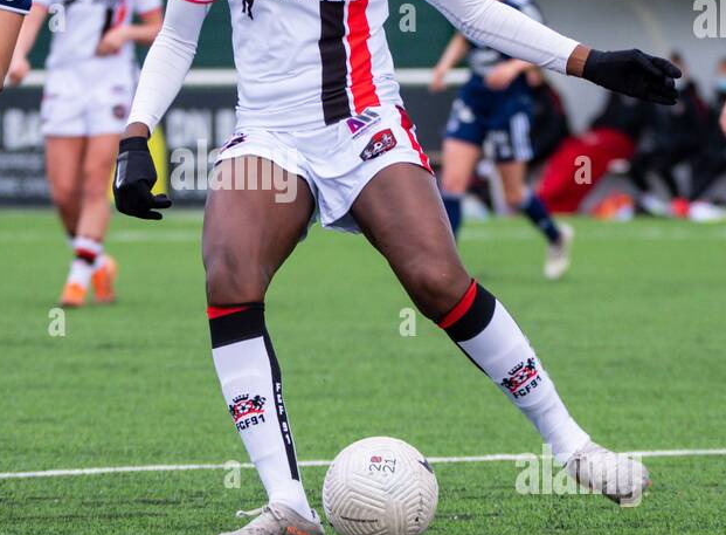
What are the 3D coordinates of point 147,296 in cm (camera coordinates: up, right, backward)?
(-19, -140, -1408)

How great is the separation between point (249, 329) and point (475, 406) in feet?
10.5

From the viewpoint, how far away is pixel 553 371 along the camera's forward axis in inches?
404

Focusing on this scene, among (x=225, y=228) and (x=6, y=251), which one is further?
(x=6, y=251)

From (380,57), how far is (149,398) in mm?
3286

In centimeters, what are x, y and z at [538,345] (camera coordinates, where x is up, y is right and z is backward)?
(-41, 91, -1140)

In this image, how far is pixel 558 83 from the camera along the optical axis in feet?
78.6

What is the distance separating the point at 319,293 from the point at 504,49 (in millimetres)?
8321

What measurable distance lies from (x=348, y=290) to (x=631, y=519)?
8.45m

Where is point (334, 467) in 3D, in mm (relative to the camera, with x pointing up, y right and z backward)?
(-554, -78, -6030)

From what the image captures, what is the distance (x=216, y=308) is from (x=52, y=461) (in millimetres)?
1723

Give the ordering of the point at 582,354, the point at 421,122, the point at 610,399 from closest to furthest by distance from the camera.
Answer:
the point at 610,399 → the point at 582,354 → the point at 421,122

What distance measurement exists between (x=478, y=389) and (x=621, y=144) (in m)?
13.5

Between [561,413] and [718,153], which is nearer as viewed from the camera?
[561,413]

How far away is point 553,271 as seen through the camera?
15.7m

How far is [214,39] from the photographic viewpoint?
23340 millimetres

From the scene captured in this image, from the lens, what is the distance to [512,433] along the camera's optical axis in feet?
27.2

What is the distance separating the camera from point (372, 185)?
20.0 feet

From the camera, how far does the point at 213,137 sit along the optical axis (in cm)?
2241

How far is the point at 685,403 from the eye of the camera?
9.16 metres

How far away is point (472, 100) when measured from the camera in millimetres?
14762

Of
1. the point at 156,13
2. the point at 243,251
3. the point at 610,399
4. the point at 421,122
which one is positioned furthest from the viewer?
the point at 421,122

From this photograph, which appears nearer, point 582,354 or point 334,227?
point 334,227
